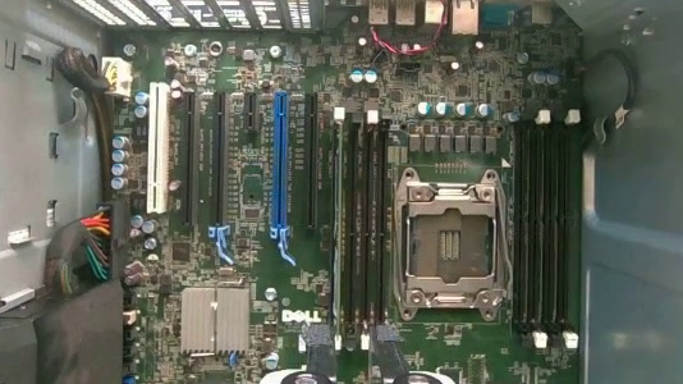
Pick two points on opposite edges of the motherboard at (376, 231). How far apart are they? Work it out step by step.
Physical span ≈ 29.9 cm
Edges: (132, 239), (567, 226)
Span in pixels = √((567 - 132)² + (239 - 226)²) = 435 px
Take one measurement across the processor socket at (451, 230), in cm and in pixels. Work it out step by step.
Physical span ≈ 8.4 cm
Edges: (450, 307), (452, 183)
Span in pixels = √((452 - 450)² + (307 - 183)²) = 124 px
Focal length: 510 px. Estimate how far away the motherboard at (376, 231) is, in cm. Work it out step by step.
Depth = focal length · physical span / span in pixels = 510 · 29.9 / 435 = 35.1 cm
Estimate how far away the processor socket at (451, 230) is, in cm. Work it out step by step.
Depth = focal length · physical span / span in pixels = 510 · 8.4 / 124 = 34.5 cm
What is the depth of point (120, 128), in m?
0.346
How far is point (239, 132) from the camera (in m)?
0.348
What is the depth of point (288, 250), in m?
0.346
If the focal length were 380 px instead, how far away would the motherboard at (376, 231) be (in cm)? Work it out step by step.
Depth = focal length · physical span / span in pixels = 380 · 29.9 / 435 = 26.1 cm
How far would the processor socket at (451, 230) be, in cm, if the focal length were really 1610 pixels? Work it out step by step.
Depth = focal length · physical span / span in pixels = 1610 · 8.4 / 124 = 109.1 cm
